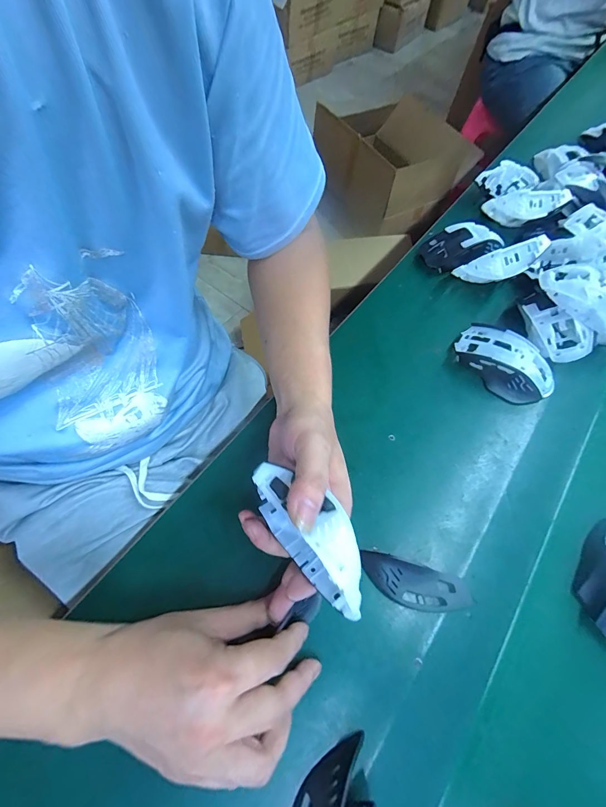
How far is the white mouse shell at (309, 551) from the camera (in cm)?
23.9
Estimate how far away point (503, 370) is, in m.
0.378
